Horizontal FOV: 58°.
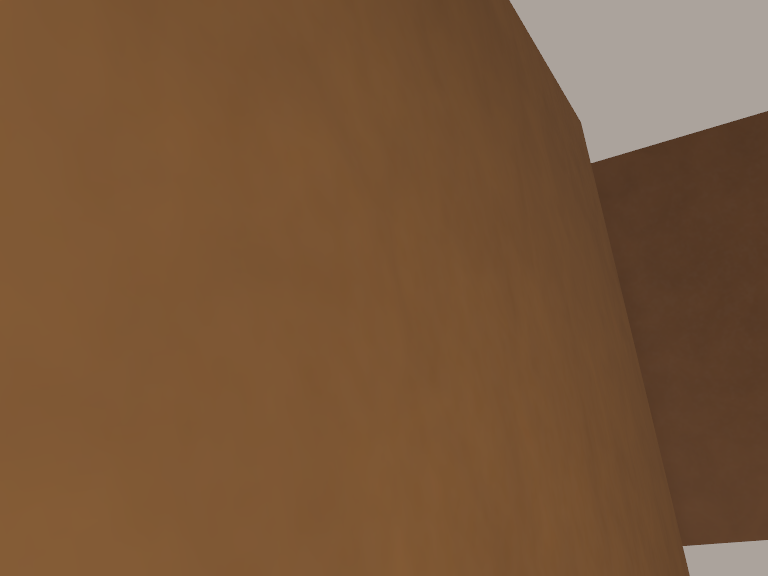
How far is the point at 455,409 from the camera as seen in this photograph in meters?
1.29

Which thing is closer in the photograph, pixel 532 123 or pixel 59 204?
pixel 59 204

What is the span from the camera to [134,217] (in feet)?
2.10

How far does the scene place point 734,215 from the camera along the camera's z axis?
574.0 cm

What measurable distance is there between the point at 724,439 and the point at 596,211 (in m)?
2.51

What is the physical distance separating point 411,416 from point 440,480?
13.5cm

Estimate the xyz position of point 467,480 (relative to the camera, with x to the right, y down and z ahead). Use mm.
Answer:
(154, 355, 1265)

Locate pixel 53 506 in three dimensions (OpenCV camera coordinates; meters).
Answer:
(-0.240, 0.158, 0.497)

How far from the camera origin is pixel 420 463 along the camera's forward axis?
109.4 cm

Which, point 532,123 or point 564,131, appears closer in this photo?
point 532,123

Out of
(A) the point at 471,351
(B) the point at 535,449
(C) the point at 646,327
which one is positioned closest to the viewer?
(A) the point at 471,351

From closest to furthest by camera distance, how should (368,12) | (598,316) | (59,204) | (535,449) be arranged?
1. (59,204)
2. (368,12)
3. (535,449)
4. (598,316)

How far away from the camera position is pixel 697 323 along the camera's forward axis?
5.82m

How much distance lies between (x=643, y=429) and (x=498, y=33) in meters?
2.58

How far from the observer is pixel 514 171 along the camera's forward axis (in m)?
2.35

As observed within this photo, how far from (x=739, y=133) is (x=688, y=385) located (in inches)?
85.05

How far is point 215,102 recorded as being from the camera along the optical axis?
805 mm

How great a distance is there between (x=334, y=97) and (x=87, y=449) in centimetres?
74.5

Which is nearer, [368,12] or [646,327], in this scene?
[368,12]

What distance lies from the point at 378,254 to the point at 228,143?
15.18 inches

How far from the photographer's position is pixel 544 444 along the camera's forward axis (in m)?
1.85

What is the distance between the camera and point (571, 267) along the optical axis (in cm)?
301.3

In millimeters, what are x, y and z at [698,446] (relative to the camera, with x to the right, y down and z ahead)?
(2640, 1331, 5763)
